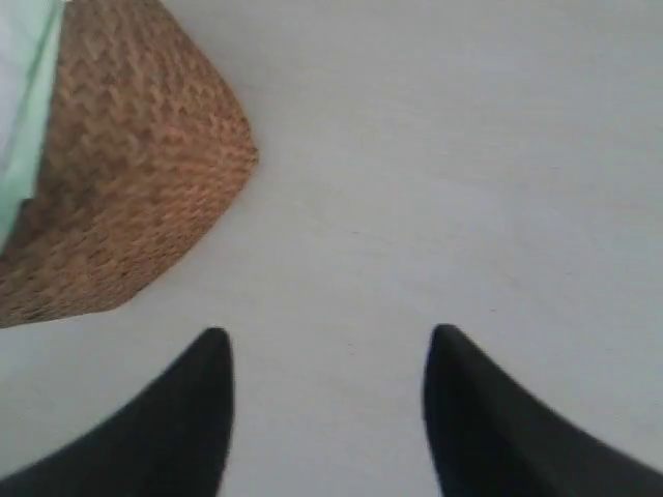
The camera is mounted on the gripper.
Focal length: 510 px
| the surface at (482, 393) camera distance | 9 cm |
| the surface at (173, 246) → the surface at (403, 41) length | 17 cm |
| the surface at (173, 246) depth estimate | 29 cm |
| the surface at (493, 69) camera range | 27 cm |
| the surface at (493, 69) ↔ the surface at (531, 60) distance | 2 cm |
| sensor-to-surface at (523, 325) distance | 27 cm |
